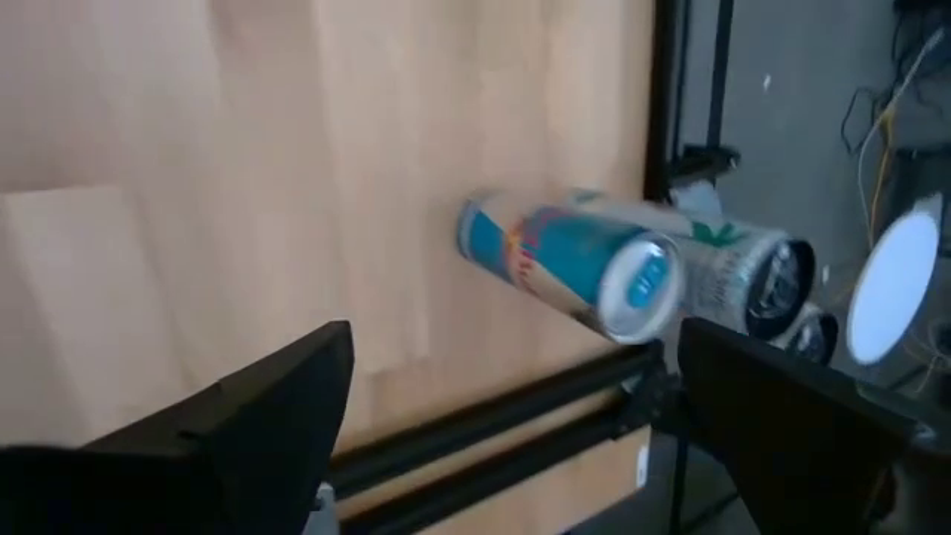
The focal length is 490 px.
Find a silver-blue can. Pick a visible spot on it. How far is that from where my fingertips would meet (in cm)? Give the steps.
Where the fingertips would meet: pixel (515, 350), depth ~ 10.9 cm
Silver-blue can: pixel (596, 265), depth ~ 21.3 cm
Ahead = object depth - fingertip depth = 21.3 - 10.9 = 10.4 cm
Right of the fingertips ~ 4.6 cm
Down from the fingertips ~ -2.0 cm
Total distance = sqrt(ahead**2 + right**2 + down**2) = sqrt(10.4**2 + 4.6**2 + (-2.0)**2) = 11.5 cm
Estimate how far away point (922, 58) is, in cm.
247.3
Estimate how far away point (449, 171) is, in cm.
30.8
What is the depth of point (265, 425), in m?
0.07
